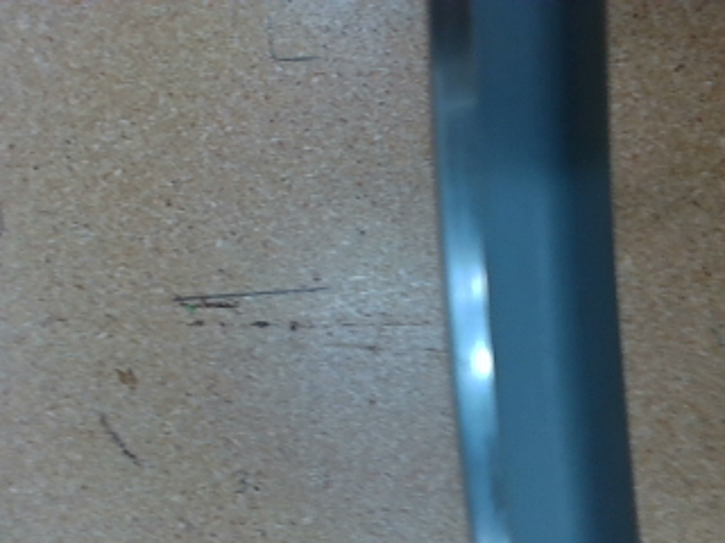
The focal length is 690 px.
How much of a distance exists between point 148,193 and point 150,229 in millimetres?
14

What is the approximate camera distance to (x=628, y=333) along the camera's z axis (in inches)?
9.94

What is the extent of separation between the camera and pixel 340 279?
0.853ft

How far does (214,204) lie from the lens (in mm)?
261

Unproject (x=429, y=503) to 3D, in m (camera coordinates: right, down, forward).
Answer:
(0.021, 0.090, 0.266)

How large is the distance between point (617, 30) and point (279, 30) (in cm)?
11.9

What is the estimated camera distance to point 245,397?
0.882 ft

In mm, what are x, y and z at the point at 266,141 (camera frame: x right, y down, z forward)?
(-40, -47, 257)

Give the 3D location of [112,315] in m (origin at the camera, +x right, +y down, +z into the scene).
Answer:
(-0.101, 0.018, 0.270)

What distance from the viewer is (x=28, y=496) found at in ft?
0.925

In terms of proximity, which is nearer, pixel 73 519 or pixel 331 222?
pixel 331 222

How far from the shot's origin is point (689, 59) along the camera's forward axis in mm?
240

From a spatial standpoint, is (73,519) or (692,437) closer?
(692,437)

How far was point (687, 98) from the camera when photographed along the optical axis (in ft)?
0.793

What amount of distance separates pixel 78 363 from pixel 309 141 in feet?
0.413

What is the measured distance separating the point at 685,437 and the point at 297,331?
0.147 m

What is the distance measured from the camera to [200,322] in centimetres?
26.7

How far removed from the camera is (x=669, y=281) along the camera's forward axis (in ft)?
0.817

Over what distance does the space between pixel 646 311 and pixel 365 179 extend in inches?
4.41
